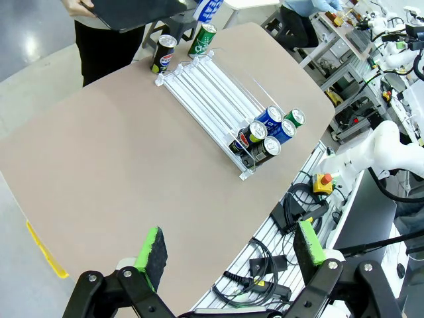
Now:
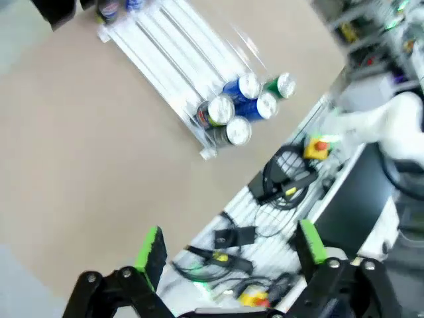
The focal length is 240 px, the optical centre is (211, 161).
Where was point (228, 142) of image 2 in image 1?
[265, 153]
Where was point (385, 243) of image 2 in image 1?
[398, 267]
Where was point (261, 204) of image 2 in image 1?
[286, 233]
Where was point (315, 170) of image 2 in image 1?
[325, 203]
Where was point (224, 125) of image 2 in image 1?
[262, 140]
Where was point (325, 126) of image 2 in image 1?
[326, 166]
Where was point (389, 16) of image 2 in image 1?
[366, 72]
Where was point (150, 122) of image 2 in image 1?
[198, 148]
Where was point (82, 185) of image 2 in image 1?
[140, 194]
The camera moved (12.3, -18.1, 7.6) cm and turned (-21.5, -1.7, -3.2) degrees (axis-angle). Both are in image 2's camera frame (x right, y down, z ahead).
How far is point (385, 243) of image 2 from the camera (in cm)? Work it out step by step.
Match in image 1: (398, 267)
Lens distortion: too large to triangulate
Depth ≈ 103.3 cm
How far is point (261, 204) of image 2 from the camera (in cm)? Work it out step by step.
Match in image 1: (286, 233)
Lens distortion: too large to triangulate
Depth ≈ 76.2 cm
